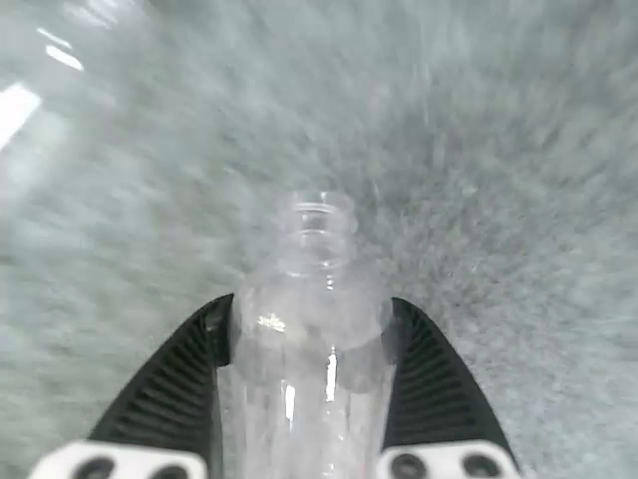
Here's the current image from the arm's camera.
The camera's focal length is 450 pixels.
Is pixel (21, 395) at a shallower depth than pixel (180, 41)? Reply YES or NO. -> NO
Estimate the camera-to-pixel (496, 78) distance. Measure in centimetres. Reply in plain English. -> Pixel (496, 78) sits about 13.7 cm away.
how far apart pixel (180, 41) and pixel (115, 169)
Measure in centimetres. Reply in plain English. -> About 4.5 cm, straight-line.
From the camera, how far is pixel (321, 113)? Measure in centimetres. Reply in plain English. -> The camera is 13.9 cm from pixel (321, 113).
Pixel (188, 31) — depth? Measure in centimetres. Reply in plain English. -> About 13.0 cm.
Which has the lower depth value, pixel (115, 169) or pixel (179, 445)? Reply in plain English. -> Pixel (179, 445) is nearer the lens.
